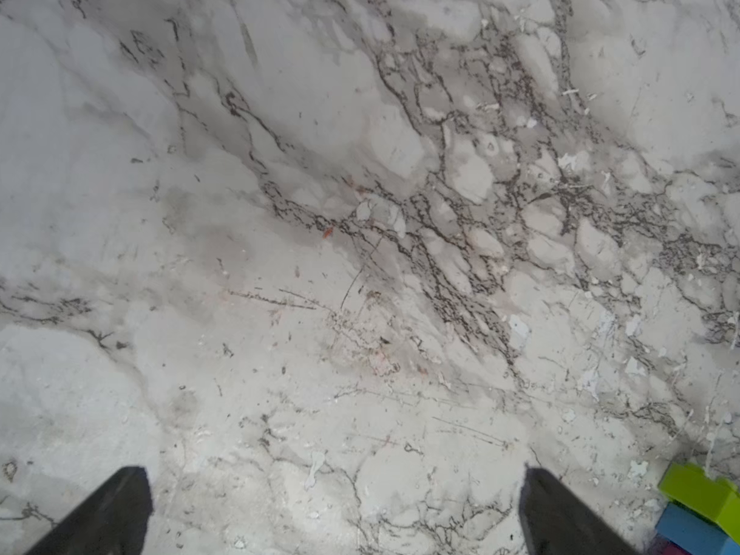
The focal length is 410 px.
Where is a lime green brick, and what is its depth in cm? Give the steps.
Location: (717, 500)
Opposite edges: (701, 516), (725, 478)
Size in pixels = sqrt((725 - 701)^2 + (516 - 478)^2) = 45 px
Actual size ≈ 2.6 cm
Distance = focal length * actual size / size in pixels = 410 * 2.6 / 45 = 23.7 cm
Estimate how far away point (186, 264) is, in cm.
16.8
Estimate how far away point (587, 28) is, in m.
0.220
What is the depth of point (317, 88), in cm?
17.9
